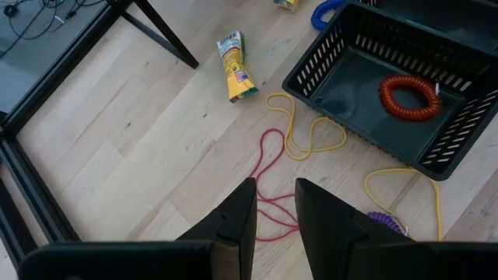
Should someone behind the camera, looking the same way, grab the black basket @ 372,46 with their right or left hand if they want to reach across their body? left
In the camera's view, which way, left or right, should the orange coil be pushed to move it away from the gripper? right
